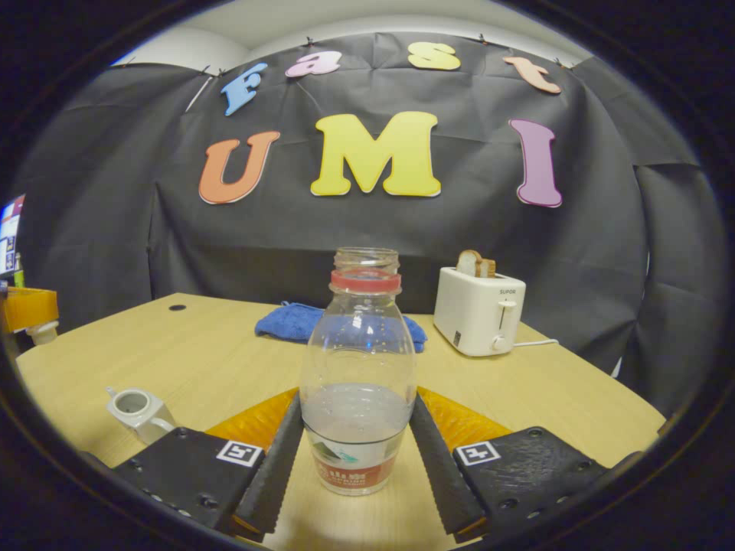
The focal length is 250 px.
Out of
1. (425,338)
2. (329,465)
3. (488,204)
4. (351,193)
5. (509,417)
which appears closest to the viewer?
(329,465)

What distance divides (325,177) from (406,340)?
0.666 meters

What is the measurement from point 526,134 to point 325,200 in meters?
0.635

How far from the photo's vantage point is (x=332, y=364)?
0.102 meters

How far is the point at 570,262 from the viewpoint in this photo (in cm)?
52.2

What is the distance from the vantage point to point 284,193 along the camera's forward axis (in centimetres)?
68.3

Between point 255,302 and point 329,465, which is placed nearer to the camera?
point 329,465

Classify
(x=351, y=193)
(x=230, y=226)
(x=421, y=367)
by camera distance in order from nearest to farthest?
(x=421, y=367) → (x=351, y=193) → (x=230, y=226)

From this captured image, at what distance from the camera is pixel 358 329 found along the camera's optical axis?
104 millimetres

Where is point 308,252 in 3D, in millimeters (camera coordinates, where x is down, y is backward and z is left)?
(-75, -679, 165)

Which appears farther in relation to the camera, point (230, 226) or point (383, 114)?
point (230, 226)

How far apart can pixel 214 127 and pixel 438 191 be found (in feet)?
3.300

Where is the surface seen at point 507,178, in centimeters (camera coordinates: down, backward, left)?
(-29.5, -53.2, -37.5)

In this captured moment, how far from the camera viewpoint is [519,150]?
501mm

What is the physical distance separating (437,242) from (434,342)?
28.5cm

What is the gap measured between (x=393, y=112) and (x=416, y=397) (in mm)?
799

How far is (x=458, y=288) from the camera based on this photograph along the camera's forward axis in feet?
1.558

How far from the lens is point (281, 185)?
0.684 m

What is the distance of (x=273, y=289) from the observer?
0.719 meters

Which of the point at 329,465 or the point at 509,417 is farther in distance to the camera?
the point at 509,417

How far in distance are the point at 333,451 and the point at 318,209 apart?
0.664 m

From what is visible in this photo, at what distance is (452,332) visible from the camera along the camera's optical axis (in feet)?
1.591

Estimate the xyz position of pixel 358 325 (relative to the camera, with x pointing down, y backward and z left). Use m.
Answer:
(0.025, -0.105, 0.004)
